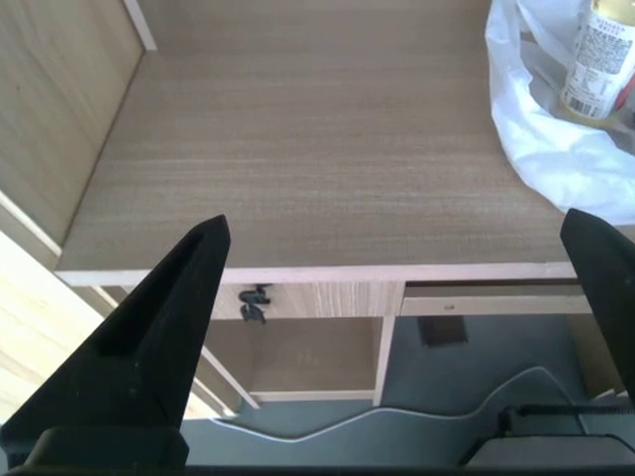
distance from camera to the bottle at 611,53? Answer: 38.1 cm
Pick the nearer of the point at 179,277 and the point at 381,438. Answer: The point at 179,277
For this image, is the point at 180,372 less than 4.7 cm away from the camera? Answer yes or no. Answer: No
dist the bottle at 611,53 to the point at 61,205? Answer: 52.0 cm
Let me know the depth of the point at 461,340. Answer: 100.8 cm
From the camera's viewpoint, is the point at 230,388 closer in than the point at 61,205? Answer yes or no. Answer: No
